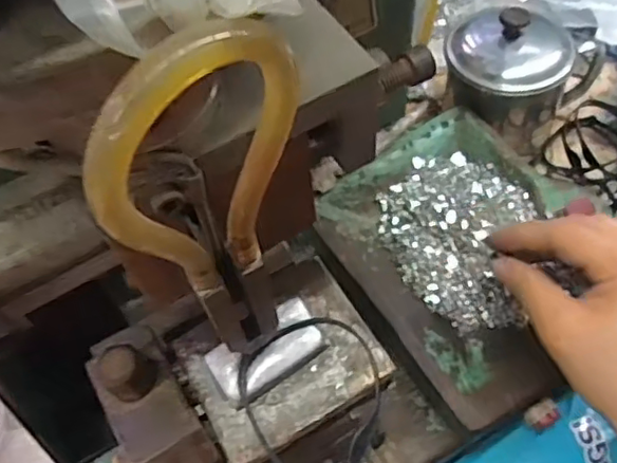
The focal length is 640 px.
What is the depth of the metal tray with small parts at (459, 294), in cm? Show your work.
Endpoints: (393, 144), (563, 386)
Actual size ≈ 20.0 cm
Size in the image = √((563 − 393)² + (386 − 144)²) = 296 px
Distance from the camera = focal length × actual size ÷ size in the image = 640 × 20.0 ÷ 296 = 43.2 cm
